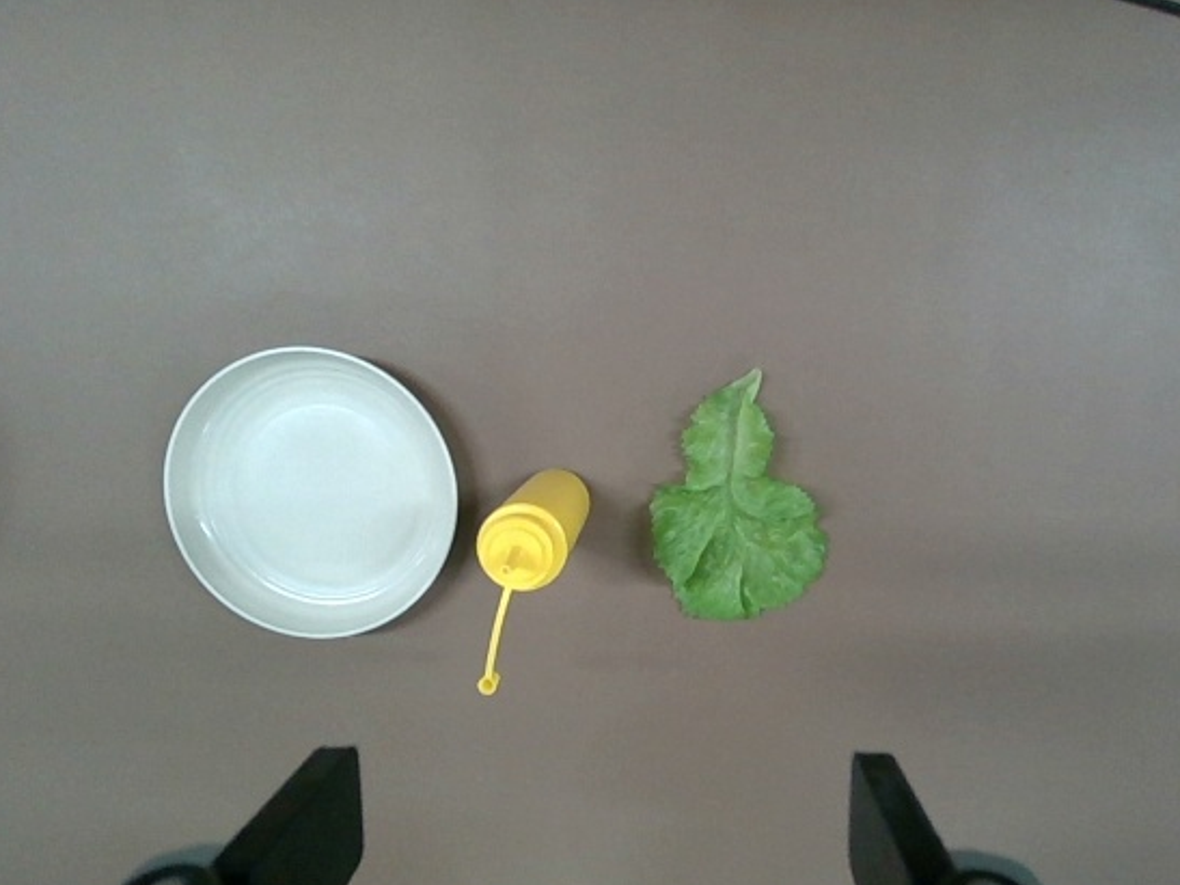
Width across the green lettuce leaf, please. Around 3.7 inches
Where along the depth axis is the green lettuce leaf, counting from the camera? Around 22.1 inches
